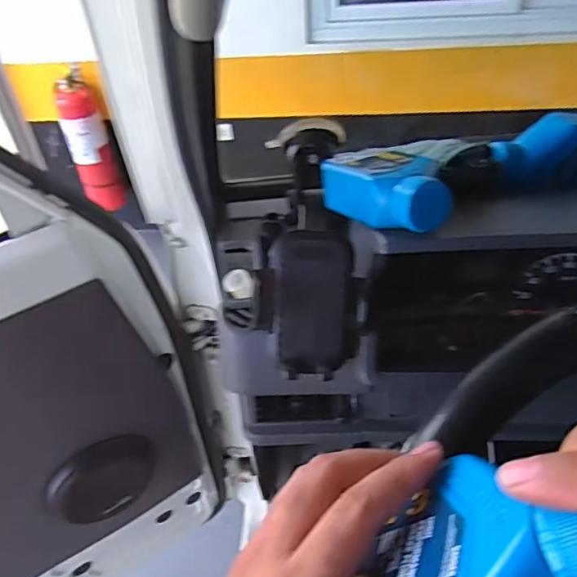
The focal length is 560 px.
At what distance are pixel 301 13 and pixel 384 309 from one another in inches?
83.31

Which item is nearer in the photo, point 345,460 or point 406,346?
point 345,460

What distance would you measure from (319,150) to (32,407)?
0.536 meters

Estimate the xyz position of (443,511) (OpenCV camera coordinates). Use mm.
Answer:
(60, 86, 213)

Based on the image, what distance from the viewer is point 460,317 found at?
524 millimetres

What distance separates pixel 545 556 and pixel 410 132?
1.620 ft

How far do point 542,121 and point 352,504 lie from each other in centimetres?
44.7

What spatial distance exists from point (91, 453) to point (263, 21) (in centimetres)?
201.2

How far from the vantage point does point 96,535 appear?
0.871m

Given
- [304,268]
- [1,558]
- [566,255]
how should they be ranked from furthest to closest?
1. [1,558]
2. [566,255]
3. [304,268]

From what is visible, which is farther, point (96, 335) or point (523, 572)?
point (96, 335)

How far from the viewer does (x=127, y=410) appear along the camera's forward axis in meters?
0.841

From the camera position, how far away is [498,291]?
520mm

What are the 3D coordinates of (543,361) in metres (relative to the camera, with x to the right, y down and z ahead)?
(0.143, 0.041, 0.315)

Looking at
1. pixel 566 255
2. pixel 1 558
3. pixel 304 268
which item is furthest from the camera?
pixel 1 558

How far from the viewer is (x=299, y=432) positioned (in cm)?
56.0

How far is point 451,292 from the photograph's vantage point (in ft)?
1.712

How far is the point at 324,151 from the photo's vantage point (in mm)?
553

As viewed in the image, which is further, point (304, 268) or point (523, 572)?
point (304, 268)

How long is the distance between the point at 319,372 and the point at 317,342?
0.076 ft

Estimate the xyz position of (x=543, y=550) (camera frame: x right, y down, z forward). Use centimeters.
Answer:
(7.9, 8.1, 17.1)

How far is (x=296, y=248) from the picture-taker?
0.432m

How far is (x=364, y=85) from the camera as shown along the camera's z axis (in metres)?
0.607
